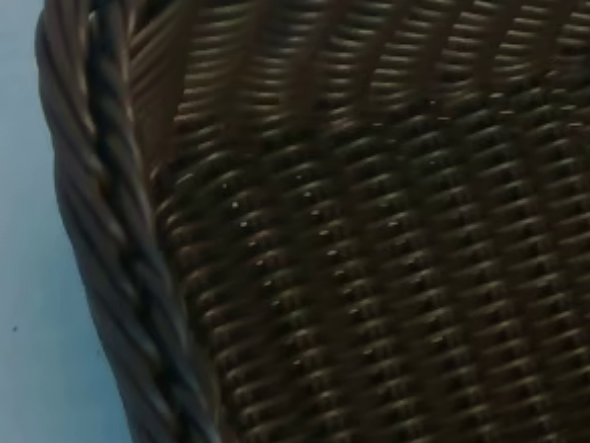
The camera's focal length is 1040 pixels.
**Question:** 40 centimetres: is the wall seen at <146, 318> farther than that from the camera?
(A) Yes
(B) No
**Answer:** B

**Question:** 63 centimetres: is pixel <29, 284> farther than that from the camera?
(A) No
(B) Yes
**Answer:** A

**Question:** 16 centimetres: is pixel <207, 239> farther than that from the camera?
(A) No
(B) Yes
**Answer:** B

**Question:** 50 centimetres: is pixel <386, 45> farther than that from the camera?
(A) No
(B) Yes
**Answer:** A

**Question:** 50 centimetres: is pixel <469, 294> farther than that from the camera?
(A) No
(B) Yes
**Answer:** A

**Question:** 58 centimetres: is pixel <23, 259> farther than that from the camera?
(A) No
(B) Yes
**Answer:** A

